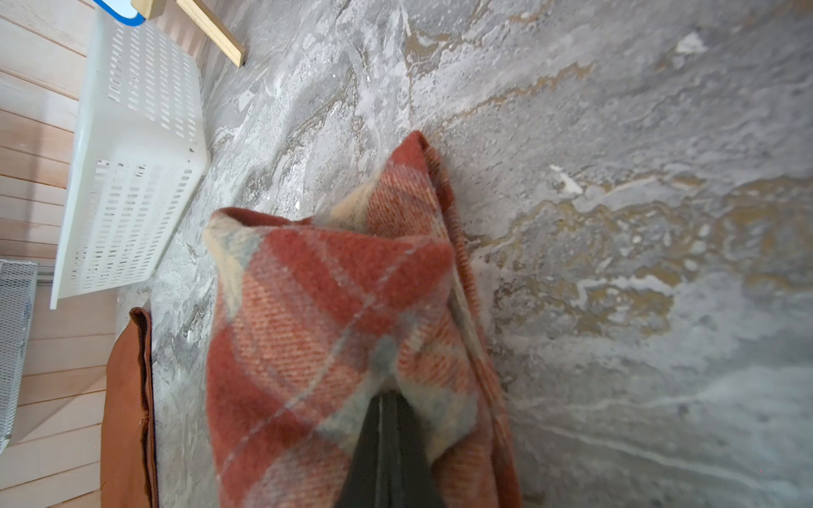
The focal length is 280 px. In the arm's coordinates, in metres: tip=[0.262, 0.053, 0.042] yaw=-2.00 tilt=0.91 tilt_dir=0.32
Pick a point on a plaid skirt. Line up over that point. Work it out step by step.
Plaid skirt: pixel (330, 308)
Spot straight below the gripper: (395, 413)
Gap right in the image: about -0.010 m
Gap up in the image: about 0.033 m
Image right, in the arm's axes = (cos(yaw), sin(yaw)) = (cos(-2.00), sin(-2.00)) = (-0.416, -0.909)
Image up, in the arm's axes = (-sin(yaw), cos(yaw)) = (0.909, -0.416)
Move = gap right * image right + gap up * image up = -0.010 * (-0.416, -0.909) + 0.033 * (0.909, -0.416) = (0.034, -0.005) m
New position = tip + move = (0.262, 0.053) + (0.034, -0.005) = (0.296, 0.048) m
Distance to move = sqrt(0.034^2 + (-0.005)^2) = 0.034 m
Lined up before moving (within 0.02 m)? 0.034 >= 0.02, so no
